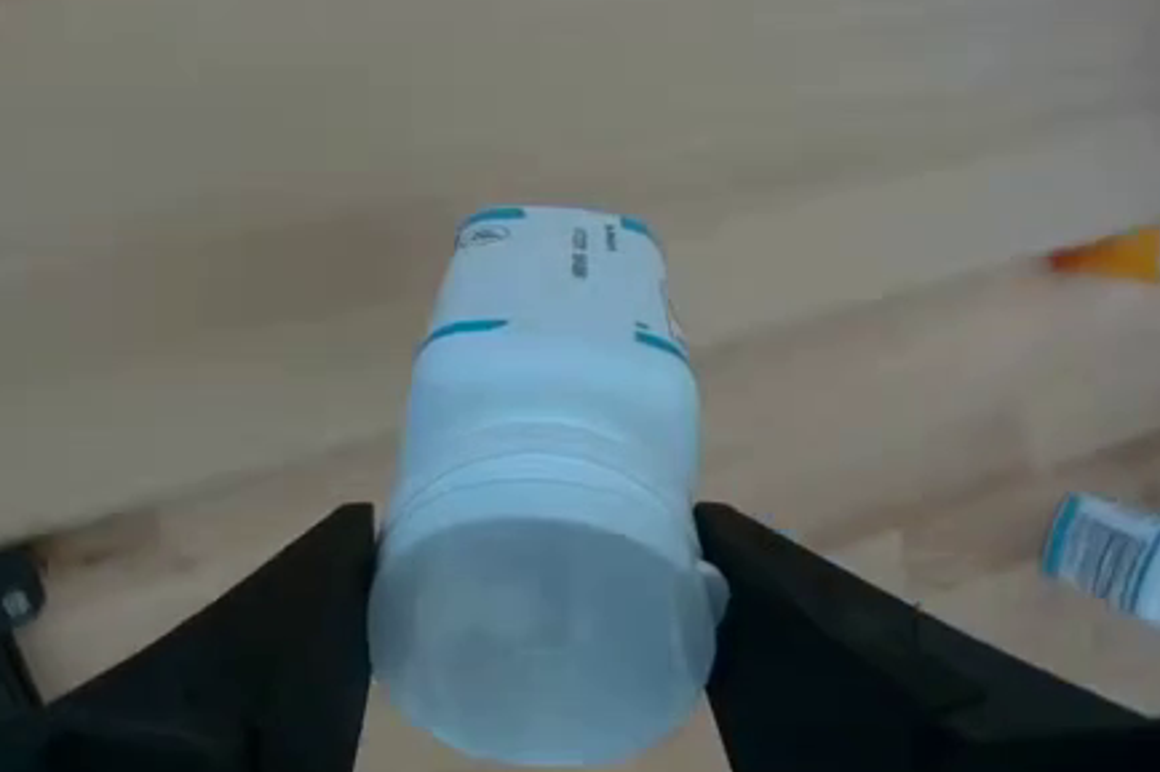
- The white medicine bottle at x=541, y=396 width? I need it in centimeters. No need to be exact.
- 3 cm.
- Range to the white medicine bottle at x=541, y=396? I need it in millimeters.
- 101 mm.
